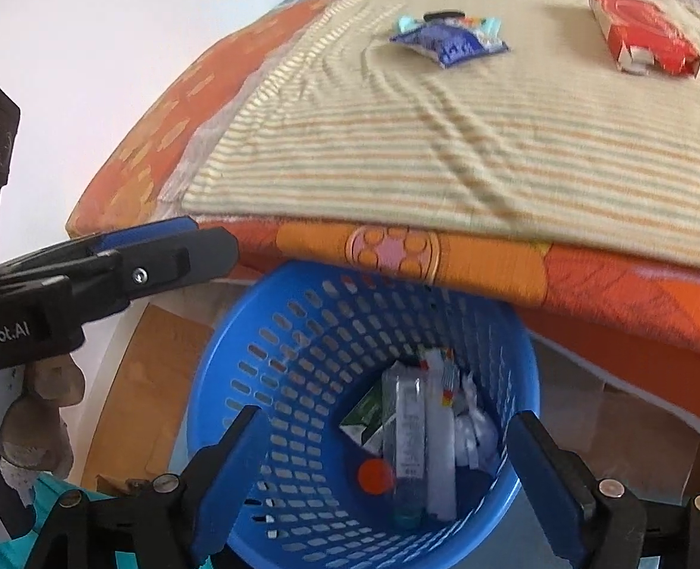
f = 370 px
pixel (388,319)-pixel (295,154) closer to camera: pixel (295,154)
estimated depth of pixel (321,557): 202 millimetres
measured distance pixel (388,319) to pixel (295,154): 183 millimetres
pixel (412,381) vs pixel (330,70) farther: pixel (412,381)
straight-line distance pixel (330,70) to pixel (433,487): 446 millimetres
camera-to-pixel (215,76) distance: 557 millimetres
pixel (433,487) distance from lens: 347 millimetres
pixel (321,557) to pixel (412,381) dist: 223 millimetres
